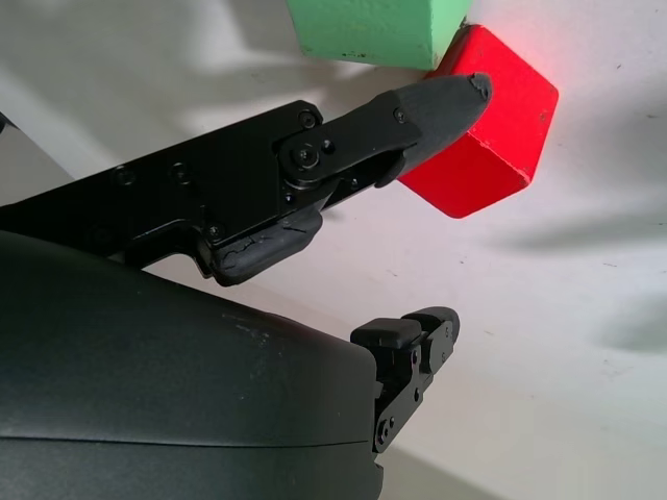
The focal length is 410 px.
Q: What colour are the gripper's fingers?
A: The gripper's fingers are black.
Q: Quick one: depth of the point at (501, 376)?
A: Approximately 0.545 m
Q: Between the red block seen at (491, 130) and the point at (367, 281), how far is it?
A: Approximately 0.320 m
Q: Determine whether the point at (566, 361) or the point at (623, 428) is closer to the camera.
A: The point at (566, 361)
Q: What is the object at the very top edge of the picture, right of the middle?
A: A green block
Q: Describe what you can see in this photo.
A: A black robot gripper reaches in from the left over a white surface, with its two fingers spread apart. The upper finger's tip overlaps a red block in the view, and a green block sits next to it at the top edge. Soft shadows fall across the surface.
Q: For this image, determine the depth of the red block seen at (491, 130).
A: Approximately 0.144 m
